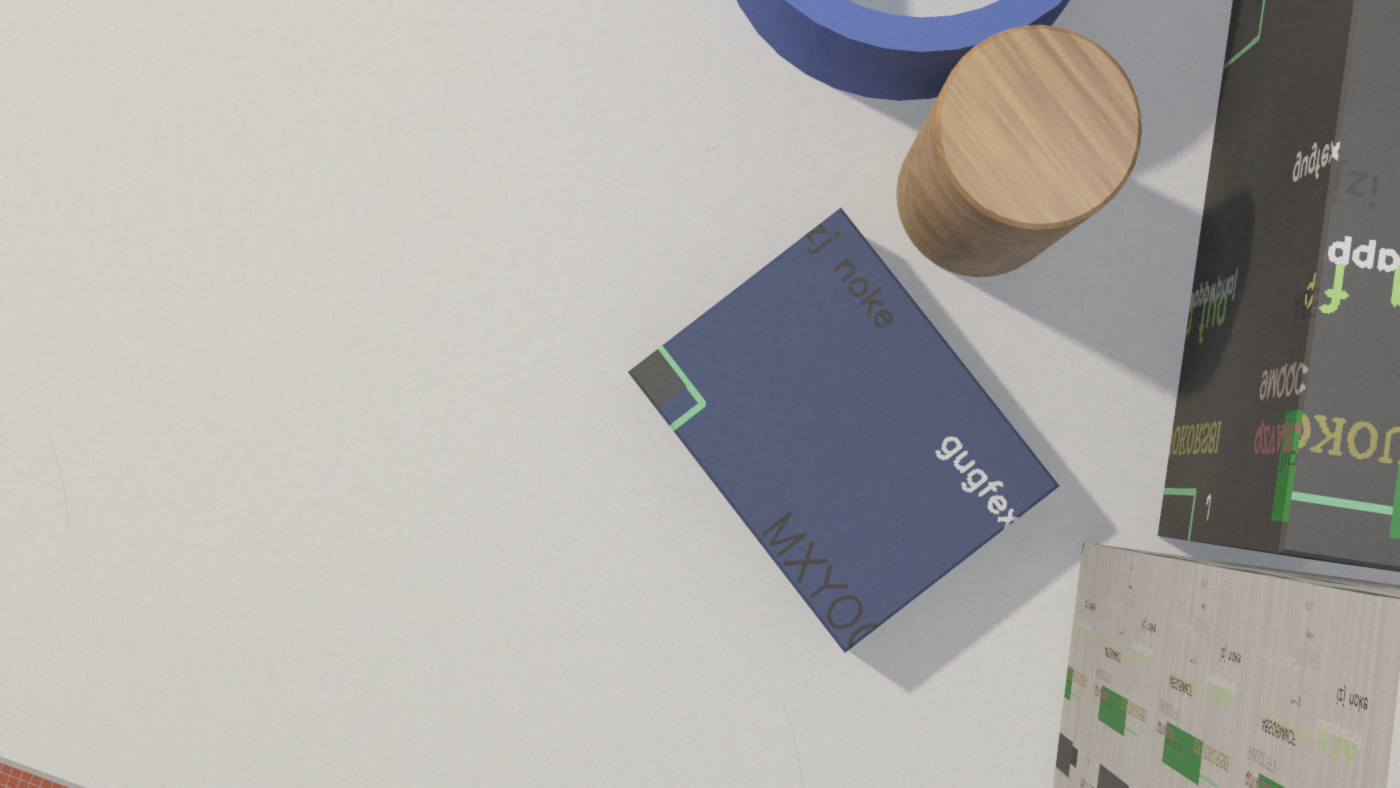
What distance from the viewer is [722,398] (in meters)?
0.393

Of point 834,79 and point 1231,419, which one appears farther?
point 834,79

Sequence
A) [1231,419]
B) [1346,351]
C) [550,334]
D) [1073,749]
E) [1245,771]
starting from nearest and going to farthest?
[1245,771], [1346,351], [1231,419], [1073,749], [550,334]

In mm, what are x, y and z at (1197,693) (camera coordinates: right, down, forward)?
(87, 52, 298)

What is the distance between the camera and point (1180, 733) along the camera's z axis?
0.305m

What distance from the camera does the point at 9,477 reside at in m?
0.417

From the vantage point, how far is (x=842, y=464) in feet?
1.285

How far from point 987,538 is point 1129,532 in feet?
0.141

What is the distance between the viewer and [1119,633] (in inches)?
14.22

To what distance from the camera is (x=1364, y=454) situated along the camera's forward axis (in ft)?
1.046

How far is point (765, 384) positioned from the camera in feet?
1.289

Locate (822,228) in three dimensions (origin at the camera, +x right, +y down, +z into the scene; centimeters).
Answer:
(2.8, -3.8, 39.4)

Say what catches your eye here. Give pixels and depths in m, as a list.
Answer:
- cylinder (1018, 150): 0.334 m

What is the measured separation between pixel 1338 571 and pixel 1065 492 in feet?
0.222

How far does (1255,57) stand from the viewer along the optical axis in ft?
1.270

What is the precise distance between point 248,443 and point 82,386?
0.043m

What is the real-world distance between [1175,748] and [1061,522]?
109 millimetres

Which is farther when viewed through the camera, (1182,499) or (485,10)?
(485,10)
